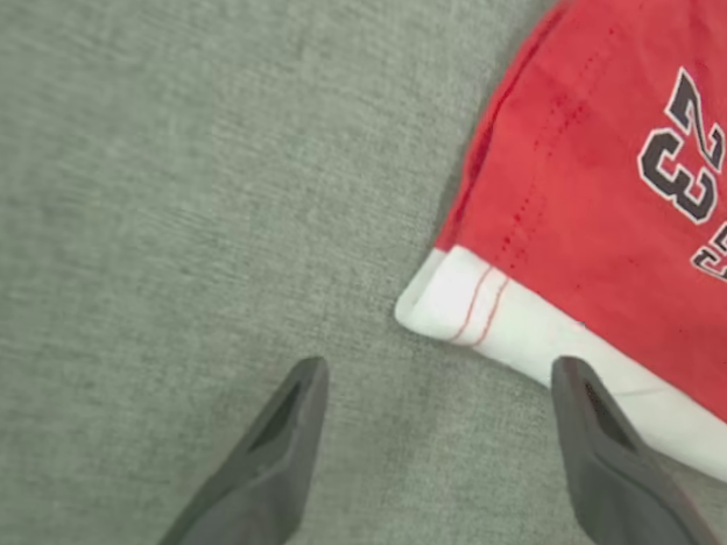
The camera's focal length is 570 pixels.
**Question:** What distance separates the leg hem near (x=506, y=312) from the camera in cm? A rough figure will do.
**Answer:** The camera is 12 centimetres from the leg hem near (x=506, y=312).

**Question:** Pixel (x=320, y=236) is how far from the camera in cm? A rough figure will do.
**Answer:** Close to 12 centimetres.

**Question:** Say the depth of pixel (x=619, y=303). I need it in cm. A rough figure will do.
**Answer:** The camera is 14 centimetres from pixel (x=619, y=303).

